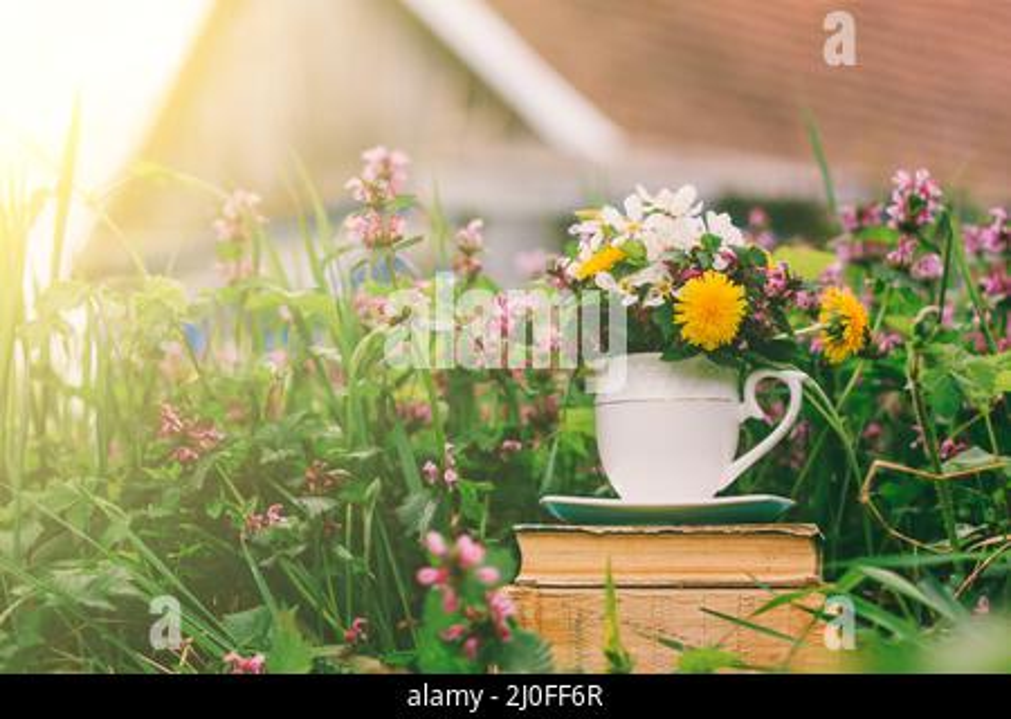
The width of the cup handle near [760, 414] is 3 cm.
In the real world, the longest dimension of the teal saucer near [668, 511] is about 14 cm.
The estimate for the length of the white ceramic cup near [679, 425] is 12 cm.
Along the camera's viewing axis, the bouquet of flower near [704, 284] is 146 cm out.
distance from the bouquet of flower near [704, 284] to the white ceramic cup near [679, 425] is roughly 9 cm
